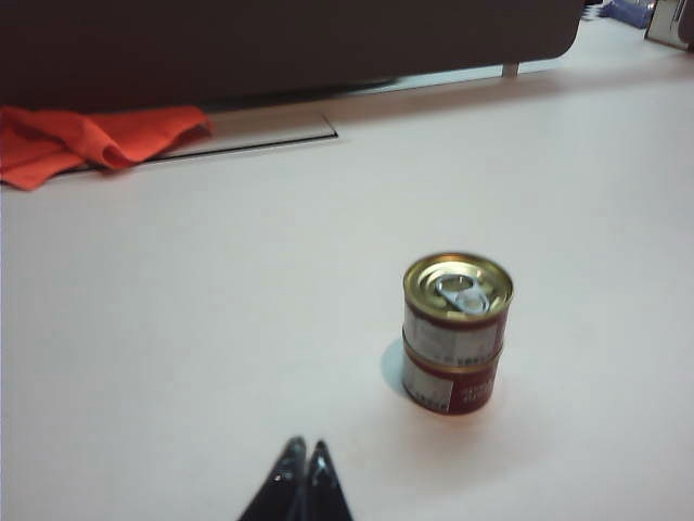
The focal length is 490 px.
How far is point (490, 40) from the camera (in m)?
0.71
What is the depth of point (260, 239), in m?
0.41
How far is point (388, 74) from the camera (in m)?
0.70
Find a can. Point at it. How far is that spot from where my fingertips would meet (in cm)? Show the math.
Where the fingertips would meet: at (308, 459), depth ≈ 9.5 cm
Can: at (459, 293), depth ≈ 23.8 cm
Forward = object depth - fingertip depth = 23.8 - 9.5 = 14.3 cm
Right of the fingertips ≈ 5.9 cm
Down from the fingertips ≈ -2.3 cm
Total distance = √(forward² + right² + down²) = √(14.3² + 5.9² + (-2.3)²) = 15.6 cm
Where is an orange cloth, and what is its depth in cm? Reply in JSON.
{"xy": [45, 143], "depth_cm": 55.4}
